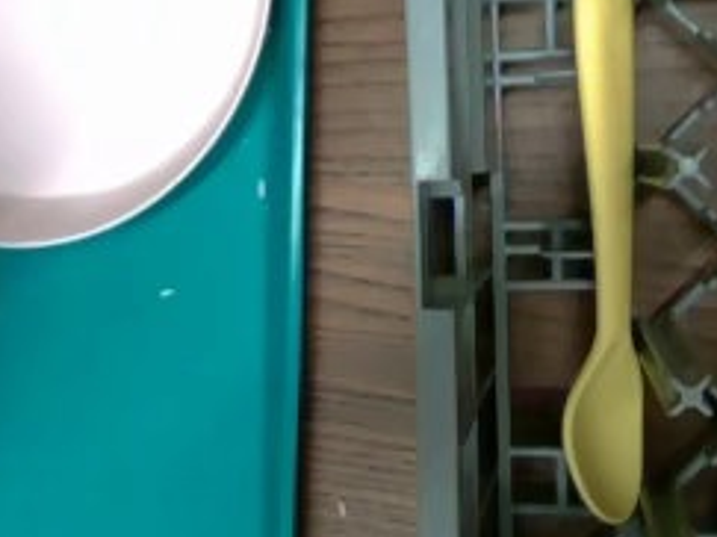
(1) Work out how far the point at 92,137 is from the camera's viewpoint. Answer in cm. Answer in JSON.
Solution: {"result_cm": 33.6}
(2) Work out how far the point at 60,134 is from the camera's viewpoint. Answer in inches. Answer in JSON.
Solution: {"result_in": 13.3}
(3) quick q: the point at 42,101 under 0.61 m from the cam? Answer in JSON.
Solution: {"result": true}
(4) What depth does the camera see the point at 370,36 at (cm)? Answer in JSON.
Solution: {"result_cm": 31.4}
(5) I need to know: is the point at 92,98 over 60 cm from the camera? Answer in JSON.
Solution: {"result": false}
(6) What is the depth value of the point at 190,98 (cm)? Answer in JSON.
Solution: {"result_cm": 32.5}
